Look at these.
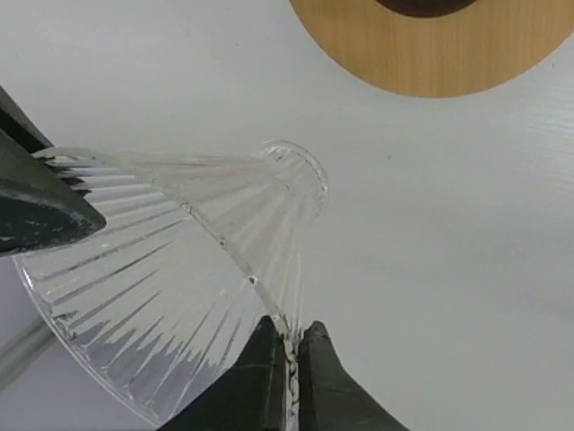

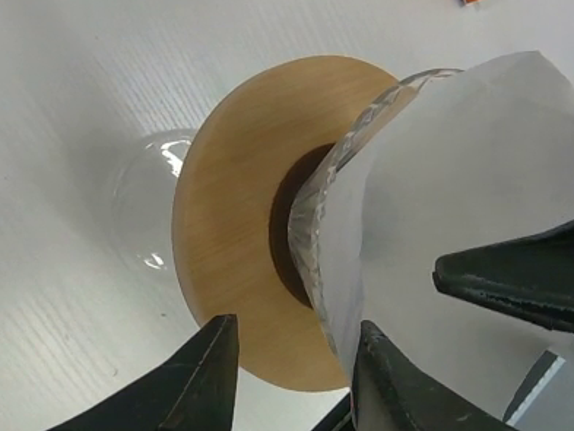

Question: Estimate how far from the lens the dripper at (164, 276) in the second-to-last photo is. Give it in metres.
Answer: Roughly 0.198 m

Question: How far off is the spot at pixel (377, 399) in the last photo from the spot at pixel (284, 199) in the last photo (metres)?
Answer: Roughly 0.104 m

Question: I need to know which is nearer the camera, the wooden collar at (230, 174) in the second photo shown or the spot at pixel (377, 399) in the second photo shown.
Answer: The spot at pixel (377, 399) in the second photo shown

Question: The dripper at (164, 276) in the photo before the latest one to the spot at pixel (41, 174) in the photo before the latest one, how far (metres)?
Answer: Roughly 0.076 m

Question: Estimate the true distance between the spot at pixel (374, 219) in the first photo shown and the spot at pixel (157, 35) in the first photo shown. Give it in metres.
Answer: Roughly 0.220 m

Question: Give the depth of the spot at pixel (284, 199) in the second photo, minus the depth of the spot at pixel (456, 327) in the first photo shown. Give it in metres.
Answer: -0.264 m

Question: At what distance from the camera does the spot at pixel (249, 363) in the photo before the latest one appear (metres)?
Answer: Roughly 0.108 m

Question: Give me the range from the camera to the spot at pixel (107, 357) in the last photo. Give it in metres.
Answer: Roughly 0.304 m

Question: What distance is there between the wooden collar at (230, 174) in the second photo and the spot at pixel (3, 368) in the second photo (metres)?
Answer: Roughly 0.180 m

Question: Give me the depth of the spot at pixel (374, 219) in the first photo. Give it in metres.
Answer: Roughly 0.440 m

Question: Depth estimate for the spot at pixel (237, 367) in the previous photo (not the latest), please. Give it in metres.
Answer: Roughly 0.105 m

